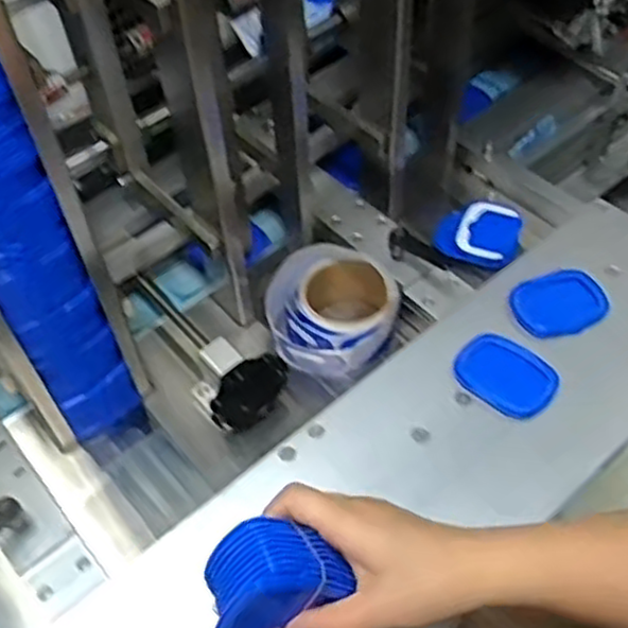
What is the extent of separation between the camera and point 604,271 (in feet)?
2.311

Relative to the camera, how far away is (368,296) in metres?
0.746

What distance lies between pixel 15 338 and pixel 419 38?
0.503 m

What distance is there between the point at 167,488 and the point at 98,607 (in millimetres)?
123

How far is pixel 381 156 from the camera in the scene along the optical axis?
75.6 cm

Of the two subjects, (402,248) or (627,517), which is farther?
(402,248)

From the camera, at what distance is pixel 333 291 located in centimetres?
75.3

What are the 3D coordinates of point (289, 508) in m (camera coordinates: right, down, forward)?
(-0.014, 0.113, 0.446)

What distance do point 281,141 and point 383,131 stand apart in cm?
10.2

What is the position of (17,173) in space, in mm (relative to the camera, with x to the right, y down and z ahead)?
(-184, -87, 474)

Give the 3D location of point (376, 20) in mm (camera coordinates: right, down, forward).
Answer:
(53, -251, 657)

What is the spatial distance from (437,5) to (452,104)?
0.109 meters

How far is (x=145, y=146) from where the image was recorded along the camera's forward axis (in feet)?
2.341

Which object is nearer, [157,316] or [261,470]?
[261,470]

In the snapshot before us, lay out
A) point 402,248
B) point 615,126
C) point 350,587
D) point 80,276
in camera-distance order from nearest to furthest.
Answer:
point 350,587 < point 80,276 < point 402,248 < point 615,126

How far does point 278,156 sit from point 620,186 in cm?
79.5

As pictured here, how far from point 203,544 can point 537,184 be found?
0.499 meters

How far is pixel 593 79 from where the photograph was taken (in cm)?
97.6

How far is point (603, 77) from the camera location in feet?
3.070

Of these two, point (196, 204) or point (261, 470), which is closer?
point (261, 470)

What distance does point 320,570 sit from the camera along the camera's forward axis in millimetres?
414

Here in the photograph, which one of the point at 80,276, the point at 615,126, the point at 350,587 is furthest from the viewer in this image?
the point at 615,126

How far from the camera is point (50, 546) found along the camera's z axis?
0.573 metres
